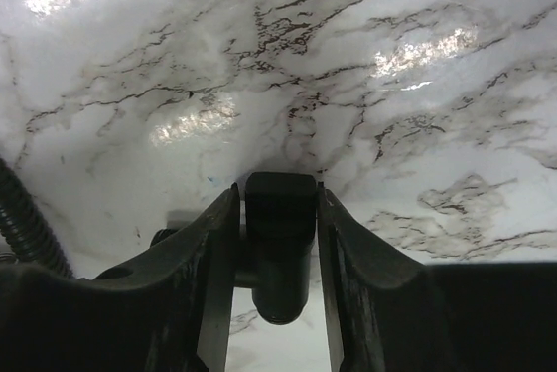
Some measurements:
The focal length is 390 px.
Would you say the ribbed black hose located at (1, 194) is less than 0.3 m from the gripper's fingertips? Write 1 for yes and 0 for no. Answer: 1
